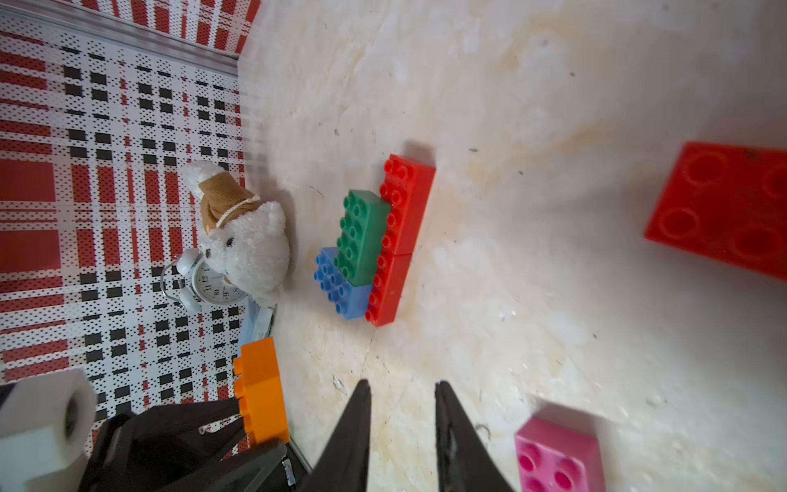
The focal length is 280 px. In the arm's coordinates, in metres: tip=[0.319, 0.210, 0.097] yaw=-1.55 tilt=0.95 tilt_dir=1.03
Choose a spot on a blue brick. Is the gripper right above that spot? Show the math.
Blue brick: at (348, 296)
Where the gripper would land: (521, 338)
Offset right in the image ≈ -0.121 m
Offset up in the image ≈ 0.009 m
Image right, in the arm's axes = (cos(yaw), sin(yaw)) = (cos(-1.55), sin(-1.55)) = (0.021, -1.000)
Image up, in the arm's axes = (-sin(yaw), cos(yaw)) = (1.000, 0.021)
Move = offset right * image right + offset up * image up = -0.121 * (0.021, -1.000) + 0.009 * (1.000, 0.021) = (0.006, 0.121) m
Target = tip + move = (0.319, 0.210) + (0.006, 0.121) = (0.325, 0.331) m
Length of the move = sqrt(0.006^2 + 0.121^2) = 0.121 m
Lined up (within 0.02 m)? 0.121 >= 0.02, so no
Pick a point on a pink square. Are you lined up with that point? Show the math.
Pink square: at (558, 455)
Where the gripper would land: (521, 338)
Offset right in the image ≈ 0.026 m
Offset up in the image ≈ -0.038 m
Image right, in the arm's axes = (cos(yaw), sin(yaw)) = (cos(-1.55), sin(-1.55)) = (0.021, -1.000)
Image up, in the arm's axes = (-sin(yaw), cos(yaw)) = (1.000, 0.021)
Move = offset right * image right + offset up * image up = 0.026 * (0.021, -1.000) + (-0.038) * (1.000, 0.021) = (-0.037, -0.027) m
Target = tip + move = (0.319, 0.210) + (-0.037, -0.027) = (0.282, 0.183) m
Length of the move = sqrt((-0.037)^2 + (-0.027)^2) = 0.046 m
Lined up (within 0.02 m)? 0.046 >= 0.02, so no
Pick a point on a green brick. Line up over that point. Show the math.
Green brick: at (367, 210)
Where the gripper would land: (521, 338)
Offset right in the image ≈ -0.093 m
Offset up in the image ≈ 0.070 m
Image right, in the arm's axes = (cos(yaw), sin(yaw)) = (cos(-1.55), sin(-1.55)) = (0.021, -1.000)
Image up, in the arm's axes = (-sin(yaw), cos(yaw)) = (1.000, 0.021)
Move = offset right * image right + offset up * image up = -0.093 * (0.021, -1.000) + 0.070 * (1.000, 0.021) = (0.068, 0.094) m
Target = tip + move = (0.319, 0.210) + (0.068, 0.094) = (0.387, 0.304) m
Length of the move = sqrt(0.068^2 + 0.094^2) = 0.116 m
Lined up already (within 0.02 m)? 0.116 >= 0.02, so no
